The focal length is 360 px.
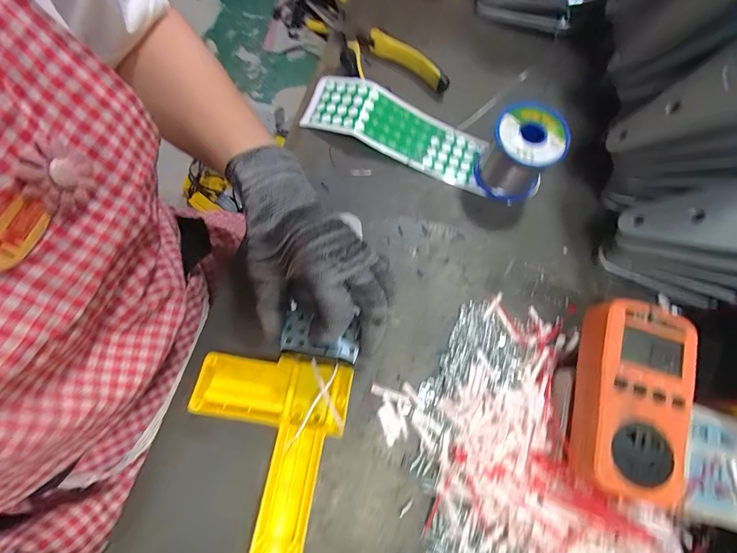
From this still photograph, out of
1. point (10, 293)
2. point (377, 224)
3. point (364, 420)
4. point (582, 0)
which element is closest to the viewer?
point (10, 293)

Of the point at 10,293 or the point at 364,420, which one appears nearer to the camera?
the point at 10,293

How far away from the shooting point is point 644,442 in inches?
9.30

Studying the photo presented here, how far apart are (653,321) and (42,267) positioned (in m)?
0.386

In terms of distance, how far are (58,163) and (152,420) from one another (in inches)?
8.67

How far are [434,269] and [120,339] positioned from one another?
0.259m

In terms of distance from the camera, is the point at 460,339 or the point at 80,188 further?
the point at 460,339

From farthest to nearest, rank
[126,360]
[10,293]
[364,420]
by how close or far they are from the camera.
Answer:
[364,420] → [126,360] → [10,293]

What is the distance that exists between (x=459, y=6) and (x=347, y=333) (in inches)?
17.16

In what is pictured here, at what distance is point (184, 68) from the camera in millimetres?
297

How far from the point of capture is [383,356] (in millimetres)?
312

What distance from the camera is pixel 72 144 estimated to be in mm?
197

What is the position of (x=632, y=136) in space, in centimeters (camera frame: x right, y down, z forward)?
(22.3, -11.8, 30.1)

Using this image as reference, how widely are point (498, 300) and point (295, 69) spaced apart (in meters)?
1.492

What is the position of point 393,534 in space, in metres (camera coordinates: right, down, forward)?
(0.019, 0.197, 0.273)

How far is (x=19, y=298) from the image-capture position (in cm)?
17.8

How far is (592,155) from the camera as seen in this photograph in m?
0.405

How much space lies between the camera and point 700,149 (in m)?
0.281

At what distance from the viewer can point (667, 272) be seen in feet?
1.036

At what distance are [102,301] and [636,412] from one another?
1.156 ft

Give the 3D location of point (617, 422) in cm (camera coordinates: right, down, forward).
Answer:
(16.6, 9.8, 23.9)

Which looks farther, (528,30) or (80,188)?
(528,30)

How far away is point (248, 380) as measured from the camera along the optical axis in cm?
29.4
